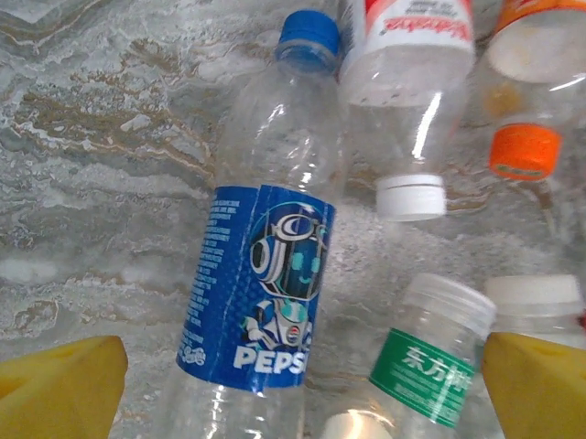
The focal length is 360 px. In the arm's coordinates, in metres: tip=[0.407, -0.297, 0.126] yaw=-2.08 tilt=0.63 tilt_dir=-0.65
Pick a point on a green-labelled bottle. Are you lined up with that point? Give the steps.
Green-labelled bottle: at (430, 366)
Where the gripper would land if lowered straight down: (290, 331)
Offset right in the picture ≈ 0.060 m
Offset up in the picture ≈ -0.017 m
Picture right, in the arm's axes = (cos(yaw), sin(yaw)) = (cos(-2.08), sin(-2.08)) = (-0.487, -0.873)
Picture up, in the arm's axes = (-sin(yaw), cos(yaw)) = (0.873, -0.487)
Move = offset right * picture right + offset up * picture up = 0.060 * (-0.487, -0.873) + (-0.017) * (0.873, -0.487) = (-0.044, -0.044) m
New position = tip + move = (0.407, -0.297) + (-0.044, -0.044) = (0.363, -0.341) m
Length of the move = sqrt((-0.044)^2 + (-0.044)^2) = 0.062 m
Lined up (within 0.02 m)? 0.062 >= 0.02, so no
